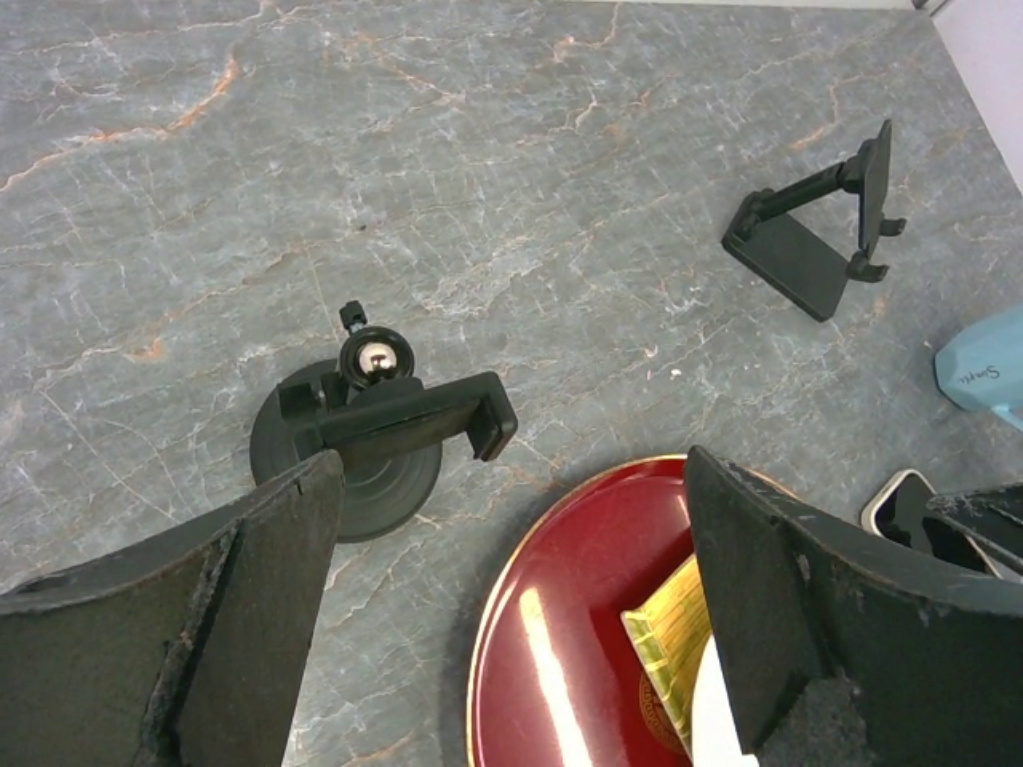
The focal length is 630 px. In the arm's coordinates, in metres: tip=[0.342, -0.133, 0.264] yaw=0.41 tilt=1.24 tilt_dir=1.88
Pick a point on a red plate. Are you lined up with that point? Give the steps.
Red plate: at (560, 687)
Going straight down, the gripper lands at: (403, 555)
Error right in the image ≈ 0.097 m
Error up in the image ≈ -0.076 m
Image right, in the arm's axes = (cos(yaw), sin(yaw)) = (cos(0.41), sin(0.41)) = (0.917, 0.399)
Image up, in the arm's axes = (-sin(yaw), cos(yaw)) = (-0.399, 0.917)
Move = error right × image right + error up × image up = 0.097 × (0.917, 0.399) + (-0.076) × (-0.399, 0.917) = (0.119, -0.031) m
Target = tip + move = (0.342, -0.133) + (0.119, -0.031) = (0.461, -0.164) m
Length of the move = √(0.119² + (-0.031)²) = 0.123 m
Lined up (within 0.02 m)? 0.123 ≥ 0.02, so no
